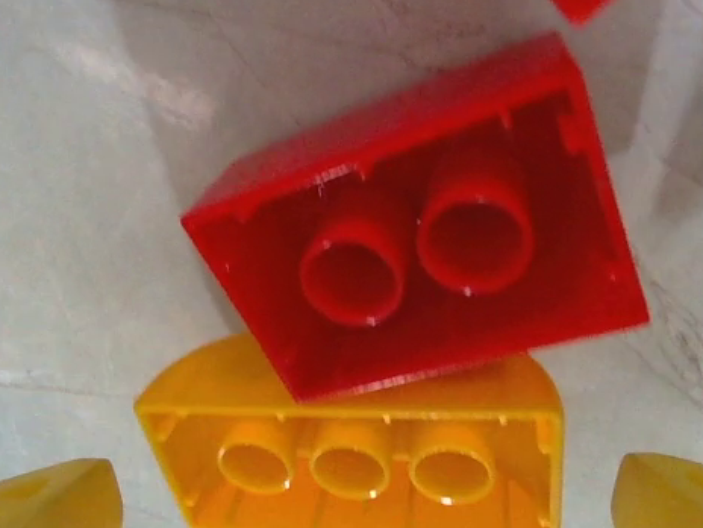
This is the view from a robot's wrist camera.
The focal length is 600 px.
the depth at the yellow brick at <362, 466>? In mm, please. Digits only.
95

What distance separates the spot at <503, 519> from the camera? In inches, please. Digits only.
3.7

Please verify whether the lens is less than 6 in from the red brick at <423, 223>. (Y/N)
Y.

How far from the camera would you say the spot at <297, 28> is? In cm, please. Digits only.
8.1

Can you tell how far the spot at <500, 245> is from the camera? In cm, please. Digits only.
6.9

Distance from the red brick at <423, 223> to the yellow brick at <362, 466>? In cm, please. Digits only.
4.6

